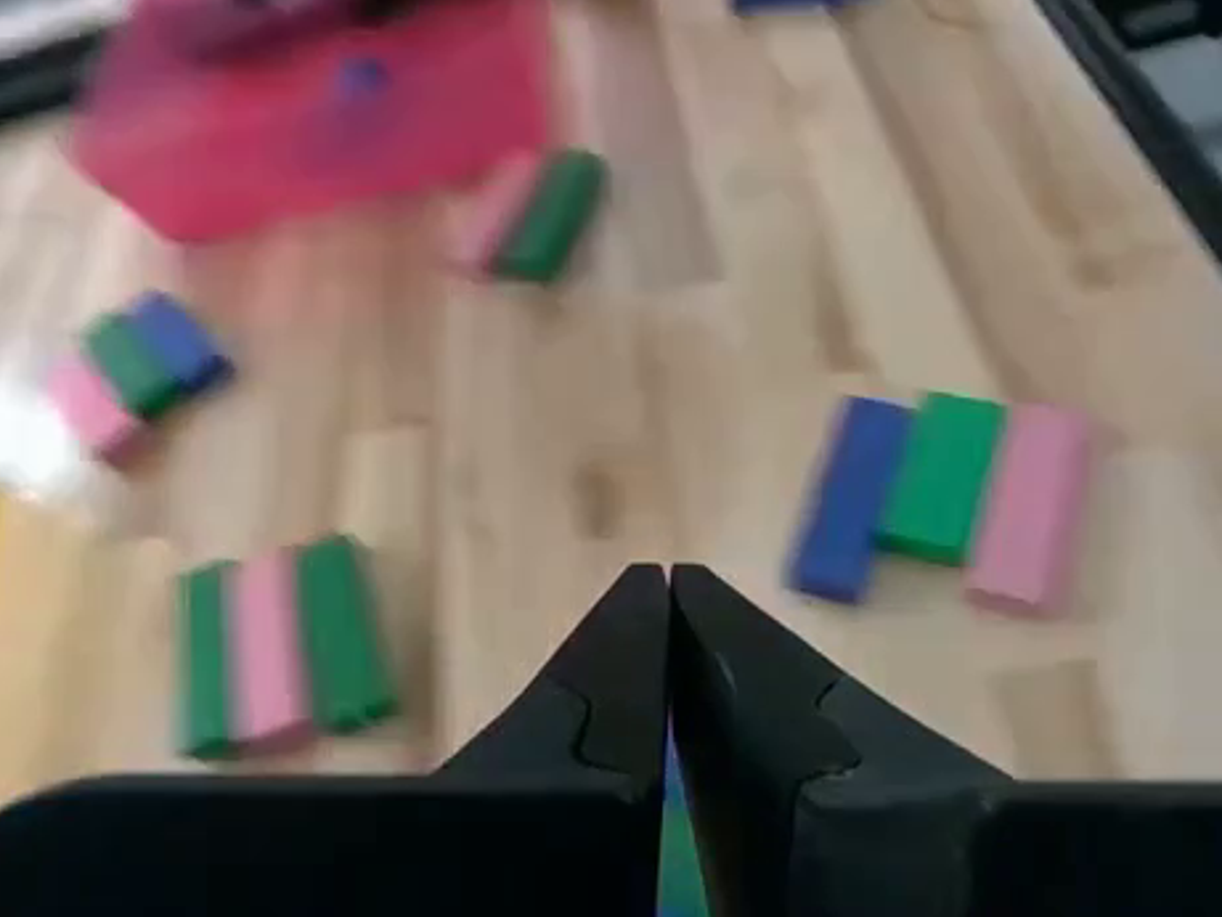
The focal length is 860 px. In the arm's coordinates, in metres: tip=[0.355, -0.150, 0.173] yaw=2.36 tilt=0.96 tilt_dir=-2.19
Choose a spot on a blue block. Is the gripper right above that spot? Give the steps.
Blue block: at (838, 534)
Where the gripper would land: (768, 855)
Offset right in the image ≈ 0.036 m
Offset up in the image ≈ 0.099 m
Image right, in the arm's axes = (cos(yaw), sin(yaw)) = (cos(2.36), sin(2.36)) = (-0.710, 0.704)
Image up, in the arm's axes = (-sin(yaw), cos(yaw)) = (-0.704, -0.710)
Move = offset right × image right + offset up × image up = 0.036 × (-0.710, 0.704) + 0.099 × (-0.704, -0.710) = (-0.095, -0.045) m
New position = tip + move = (0.355, -0.150) + (-0.095, -0.045) = (0.260, -0.195) m
Length of the move = √((-0.095)² + (-0.045)²) = 0.105 m
Lined up (within 0.02 m)? 0.105 ≥ 0.02, so no
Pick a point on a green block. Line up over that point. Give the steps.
Green block: at (926, 518)
Where the gripper would land: (768, 855)
Offset right in the image ≈ 0.065 m
Offset up in the image ≈ 0.101 m
Image right, in the arm's axes = (cos(yaw), sin(yaw)) = (cos(2.36), sin(2.36)) = (-0.710, 0.704)
Image up, in the arm's axes = (-sin(yaw), cos(yaw)) = (-0.704, -0.710)
Move = offset right × image right + offset up × image up = 0.065 × (-0.710, 0.704) + 0.101 × (-0.704, -0.710) = (-0.117, -0.026) m
New position = tip + move = (0.355, -0.150) + (-0.117, -0.026) = (0.238, -0.176) m
Length of the move = √((-0.117)² + (-0.026)²) = 0.120 m
Lined up to begin with (within 0.02 m)? 0.120 ≥ 0.02, so no
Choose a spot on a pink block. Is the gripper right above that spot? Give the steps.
Pink block: at (1027, 528)
Where the gripper would land: (768, 855)
Offset right in the image ≈ 0.099 m
Offset up in the image ≈ 0.098 m
Image right, in the arm's axes = (cos(yaw), sin(yaw)) = (cos(2.36), sin(2.36)) = (-0.710, 0.704)
Image up, in the arm's axes = (-sin(yaw), cos(yaw)) = (-0.704, -0.710)
Move = offset right × image right + offset up × image up = 0.099 × (-0.710, 0.704) + 0.098 × (-0.704, -0.710) = (-0.139, 0.000) m
New position = tip + move = (0.355, -0.150) + (-0.139, 0.000) = (0.216, -0.150) m
Length of the move = √((-0.139)² + 0.000²) = 0.139 m
Lined up (within 0.02 m)? 0.139 ≥ 0.02, so no
